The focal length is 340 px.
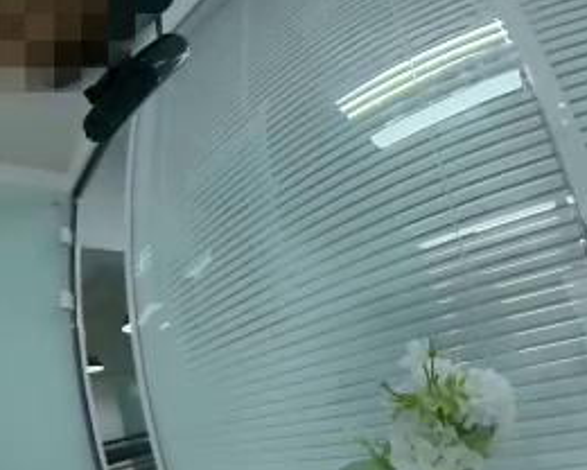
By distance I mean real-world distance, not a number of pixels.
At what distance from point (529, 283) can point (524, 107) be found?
9.65 inches

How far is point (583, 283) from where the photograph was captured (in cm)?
29.0

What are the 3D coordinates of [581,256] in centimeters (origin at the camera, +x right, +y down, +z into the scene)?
(31.6, 0.2, 29.9)

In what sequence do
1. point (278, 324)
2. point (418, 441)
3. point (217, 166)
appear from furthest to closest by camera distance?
1. point (217, 166)
2. point (278, 324)
3. point (418, 441)

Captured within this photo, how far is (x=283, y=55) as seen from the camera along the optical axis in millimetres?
830

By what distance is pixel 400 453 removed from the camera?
209 mm

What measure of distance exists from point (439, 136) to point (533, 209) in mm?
183

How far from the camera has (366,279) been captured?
20.05 inches

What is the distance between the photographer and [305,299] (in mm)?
590

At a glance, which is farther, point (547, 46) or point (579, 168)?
point (547, 46)

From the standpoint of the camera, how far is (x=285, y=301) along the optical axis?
62.4 cm

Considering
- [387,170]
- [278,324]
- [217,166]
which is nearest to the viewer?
[387,170]

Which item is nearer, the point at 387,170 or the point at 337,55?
the point at 387,170

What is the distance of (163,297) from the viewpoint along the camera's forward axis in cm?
95.9

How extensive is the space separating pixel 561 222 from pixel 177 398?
0.911 meters

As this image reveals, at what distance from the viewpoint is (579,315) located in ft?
0.929

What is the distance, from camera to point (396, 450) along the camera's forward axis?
0.702 feet

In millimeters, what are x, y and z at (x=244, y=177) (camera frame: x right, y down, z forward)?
(-104, -123, 796)

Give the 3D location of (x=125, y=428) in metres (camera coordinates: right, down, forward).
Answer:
(-1.042, 0.994, 1.808)

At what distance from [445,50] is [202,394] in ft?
2.719

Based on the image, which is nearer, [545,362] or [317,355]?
[545,362]

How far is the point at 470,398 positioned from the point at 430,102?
0.460 metres

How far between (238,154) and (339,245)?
1.283 ft
